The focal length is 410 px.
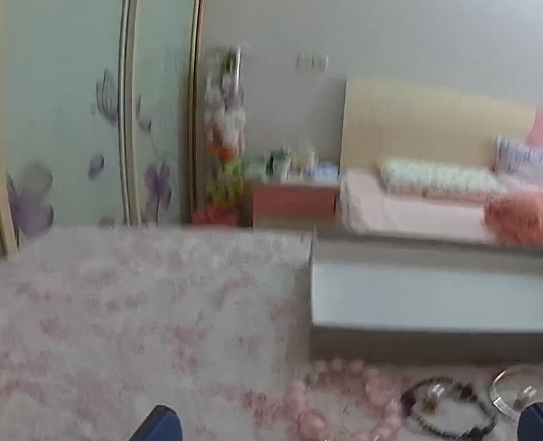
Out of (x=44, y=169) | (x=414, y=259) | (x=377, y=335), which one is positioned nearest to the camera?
(x=377, y=335)

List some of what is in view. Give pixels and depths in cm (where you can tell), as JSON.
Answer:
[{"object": "pink bead bracelet", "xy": [345, 414]}, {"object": "bed", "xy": [21, 328], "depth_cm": 31.5}, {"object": "clear bangle", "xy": [524, 394]}, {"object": "grey tray", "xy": [458, 339], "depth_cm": 26.4}, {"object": "dark bead bracelet", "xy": [449, 410]}]

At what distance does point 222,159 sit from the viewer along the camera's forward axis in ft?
7.566

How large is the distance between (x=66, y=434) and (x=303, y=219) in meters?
1.996

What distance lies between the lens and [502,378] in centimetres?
24.4

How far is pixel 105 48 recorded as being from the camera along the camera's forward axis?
4.466 ft

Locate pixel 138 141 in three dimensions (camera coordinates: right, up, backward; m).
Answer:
(-0.589, 0.358, -1.702)

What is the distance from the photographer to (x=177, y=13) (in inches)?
76.05

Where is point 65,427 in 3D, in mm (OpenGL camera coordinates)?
(-136, -118, -208)

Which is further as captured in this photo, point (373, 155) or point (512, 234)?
point (373, 155)

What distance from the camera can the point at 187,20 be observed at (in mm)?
2080

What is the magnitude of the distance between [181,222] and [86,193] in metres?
0.995

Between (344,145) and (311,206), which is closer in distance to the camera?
(311,206)

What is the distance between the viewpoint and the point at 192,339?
306mm

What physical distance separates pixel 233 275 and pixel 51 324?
0.629 feet

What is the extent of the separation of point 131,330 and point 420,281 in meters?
0.284

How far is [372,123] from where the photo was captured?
226.1 centimetres

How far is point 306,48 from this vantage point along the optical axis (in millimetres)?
2257
